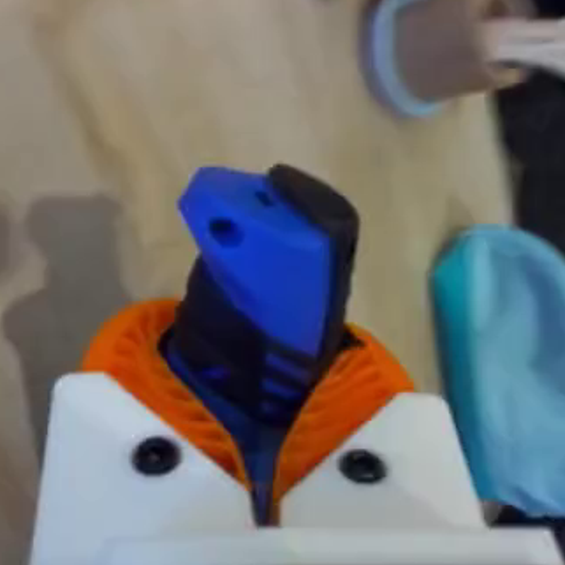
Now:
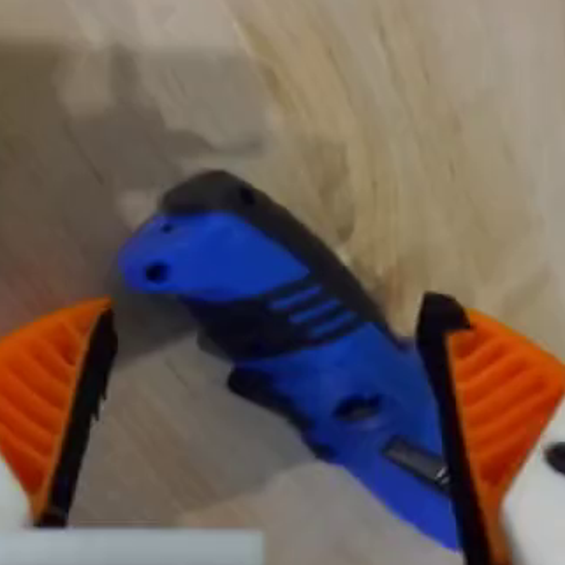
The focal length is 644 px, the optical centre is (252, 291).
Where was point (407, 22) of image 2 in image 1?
[199, 106]
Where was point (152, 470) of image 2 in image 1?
out of view
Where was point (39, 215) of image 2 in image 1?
out of view
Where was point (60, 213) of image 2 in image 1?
out of view
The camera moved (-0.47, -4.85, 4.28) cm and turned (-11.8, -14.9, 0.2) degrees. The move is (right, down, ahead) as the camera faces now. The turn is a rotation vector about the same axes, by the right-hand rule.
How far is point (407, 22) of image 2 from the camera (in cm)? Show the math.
In image 1: (199, 106)
Lens distortion: small
Without the rotation = (199, 106) rotated by (11.8, 14.9, -0.2) degrees = (370, -53)
Parallax in y = -53 - 22 = -75 px
Pixels from centre = -53 - 291 = -344 px
Depth = (focal length × move down - pixels from centre × move ahead) / parallax = (644 × (-4.85) - (-344) × 4.28) / (-75) = (-3123.4 - (-1472.32)) / (-75) = -1651.08 / (-75) = 22.0 cm
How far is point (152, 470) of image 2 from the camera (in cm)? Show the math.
In image 1: out of view, so can't triangulate
Estimated depth ≈ 22.7 cm
